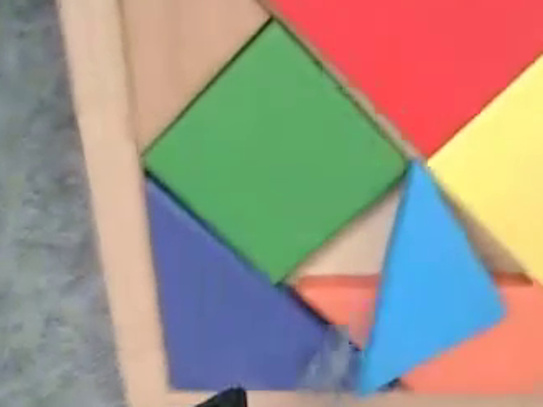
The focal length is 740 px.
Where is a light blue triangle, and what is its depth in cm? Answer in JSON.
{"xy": [430, 289], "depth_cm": 14.7}
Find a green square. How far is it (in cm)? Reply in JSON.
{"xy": [272, 152], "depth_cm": 13.5}
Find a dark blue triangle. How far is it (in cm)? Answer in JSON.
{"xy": [214, 313], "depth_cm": 15.2}
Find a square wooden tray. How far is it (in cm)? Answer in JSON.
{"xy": [116, 233], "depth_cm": 14.4}
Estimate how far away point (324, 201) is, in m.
0.139
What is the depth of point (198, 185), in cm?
13.8
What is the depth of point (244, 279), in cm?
14.8
